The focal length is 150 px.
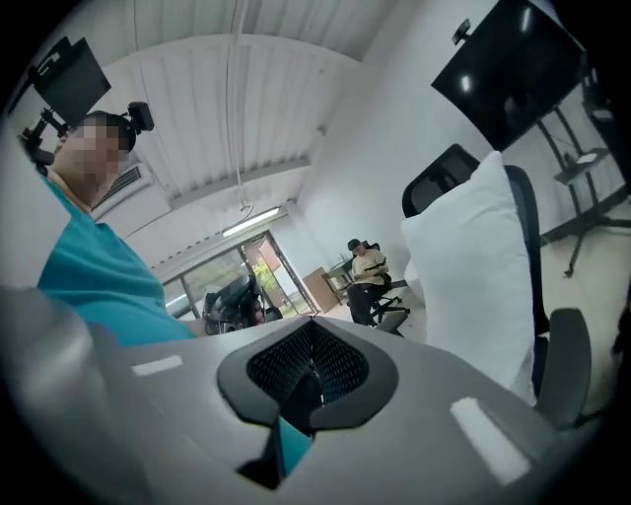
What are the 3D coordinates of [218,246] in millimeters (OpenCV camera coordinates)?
(-2261, -10, 3204)

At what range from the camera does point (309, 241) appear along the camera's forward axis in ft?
11.824

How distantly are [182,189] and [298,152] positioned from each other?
6.270ft

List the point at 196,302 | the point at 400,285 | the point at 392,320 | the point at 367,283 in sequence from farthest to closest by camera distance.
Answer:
the point at 196,302
the point at 400,285
the point at 367,283
the point at 392,320

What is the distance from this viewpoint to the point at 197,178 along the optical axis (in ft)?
5.313

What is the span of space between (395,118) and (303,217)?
113.26 inches

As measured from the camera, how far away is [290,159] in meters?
2.407

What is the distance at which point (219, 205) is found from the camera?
2.376 m

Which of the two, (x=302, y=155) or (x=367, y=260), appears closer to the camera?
(x=367, y=260)

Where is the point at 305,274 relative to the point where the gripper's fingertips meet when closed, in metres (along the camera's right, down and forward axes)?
(-0.196, 0.633, 3.477)

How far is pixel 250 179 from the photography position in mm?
2088

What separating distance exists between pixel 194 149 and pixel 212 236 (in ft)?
7.201

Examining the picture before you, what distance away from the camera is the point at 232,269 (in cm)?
336.9

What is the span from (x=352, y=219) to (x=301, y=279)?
192.2 centimetres

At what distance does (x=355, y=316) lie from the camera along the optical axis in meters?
1.311

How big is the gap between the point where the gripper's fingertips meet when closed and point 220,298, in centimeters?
22.6

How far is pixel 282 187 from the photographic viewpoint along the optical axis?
3052 mm

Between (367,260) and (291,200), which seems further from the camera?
(291,200)

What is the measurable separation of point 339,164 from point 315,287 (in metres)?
2.645

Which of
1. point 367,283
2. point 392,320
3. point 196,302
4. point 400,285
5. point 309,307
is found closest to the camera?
point 392,320

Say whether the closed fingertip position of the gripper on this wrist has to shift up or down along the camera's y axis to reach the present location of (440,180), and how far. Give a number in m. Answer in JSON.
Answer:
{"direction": "up", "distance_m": 0.284}

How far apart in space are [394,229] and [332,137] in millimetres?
1630

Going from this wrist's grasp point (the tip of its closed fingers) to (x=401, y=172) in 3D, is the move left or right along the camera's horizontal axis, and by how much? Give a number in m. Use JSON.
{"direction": "right", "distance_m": 1.016}

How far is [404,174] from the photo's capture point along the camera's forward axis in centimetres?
143.9

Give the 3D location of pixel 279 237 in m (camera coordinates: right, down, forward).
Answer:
(-0.862, -0.238, 3.727)

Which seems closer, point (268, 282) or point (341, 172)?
point (341, 172)

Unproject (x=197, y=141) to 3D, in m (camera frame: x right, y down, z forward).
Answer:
(-1.290, -1.172, 1.203)
